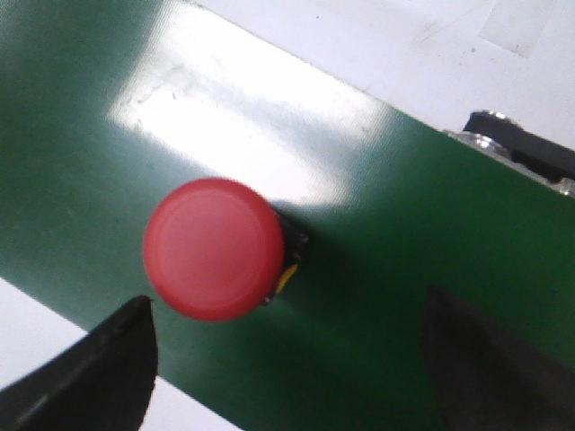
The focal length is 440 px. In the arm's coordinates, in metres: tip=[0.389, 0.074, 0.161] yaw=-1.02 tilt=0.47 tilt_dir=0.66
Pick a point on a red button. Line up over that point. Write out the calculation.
Red button: pixel (214, 237)
Going straight down, the gripper lands at: (303, 298)
Error right in the image ≈ -0.019 m
Error up in the image ≈ 0.024 m
Image right, in the arm's axes = (cos(yaw), sin(yaw)) = (cos(-1.02), sin(-1.02)) = (0.523, -0.852)
Image up, in the arm's axes = (-sin(yaw), cos(yaw)) = (0.852, 0.523)
Move = error right · image right + error up · image up = -0.019 · (0.523, -0.852) + 0.024 · (0.852, 0.523) = (0.011, 0.029) m
Target = tip + move = (0.389, 0.074) + (0.011, 0.029) = (0.400, 0.103) m
Distance to move = √(0.011² + 0.029²) = 0.031 m
Already lined up (within 0.02 m)? 0.031 ≥ 0.02, so no
